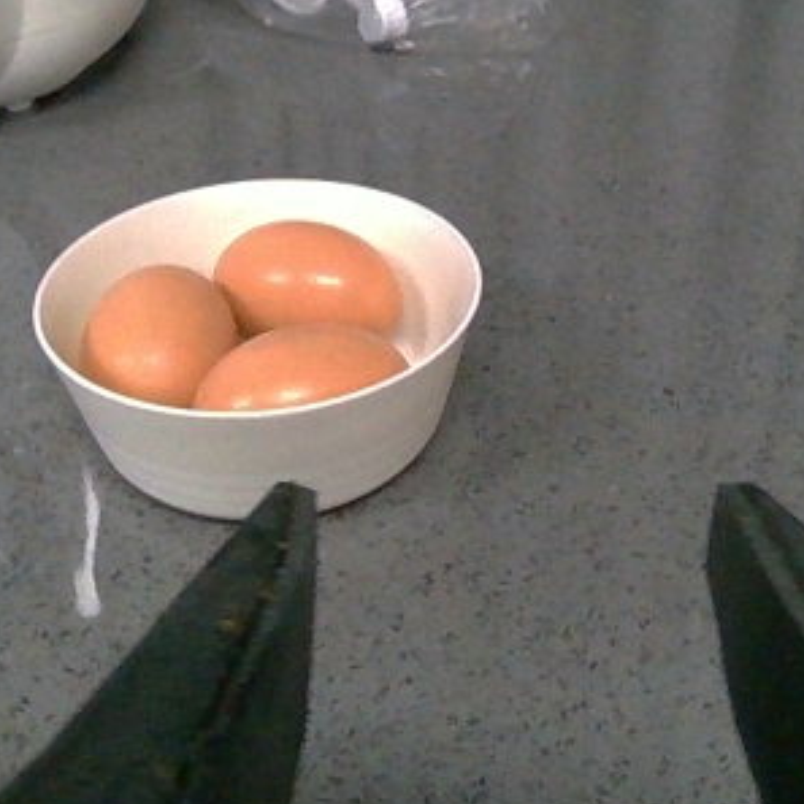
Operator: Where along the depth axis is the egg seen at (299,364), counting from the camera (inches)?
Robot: Approximately 10.4 in.
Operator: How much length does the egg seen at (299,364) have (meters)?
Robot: Probably 0.049 m.
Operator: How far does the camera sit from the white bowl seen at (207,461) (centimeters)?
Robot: About 25.6 cm.
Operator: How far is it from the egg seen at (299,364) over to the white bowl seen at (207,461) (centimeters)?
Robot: I get 3.2 cm.
